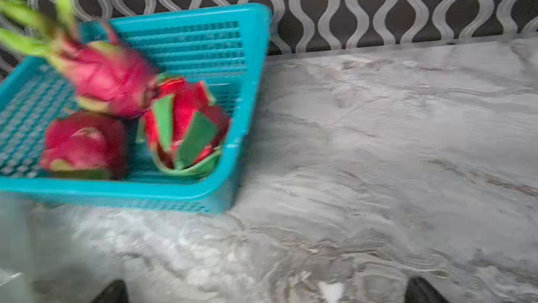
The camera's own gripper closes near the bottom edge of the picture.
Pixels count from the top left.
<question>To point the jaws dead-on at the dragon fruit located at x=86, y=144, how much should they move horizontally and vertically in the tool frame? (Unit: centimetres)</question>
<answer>Shift 20.8 cm left and 9.3 cm down.</answer>
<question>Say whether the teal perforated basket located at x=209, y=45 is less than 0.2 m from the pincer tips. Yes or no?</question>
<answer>no</answer>
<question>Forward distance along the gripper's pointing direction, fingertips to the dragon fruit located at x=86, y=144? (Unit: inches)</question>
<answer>Around 9.5 in forward.</answer>
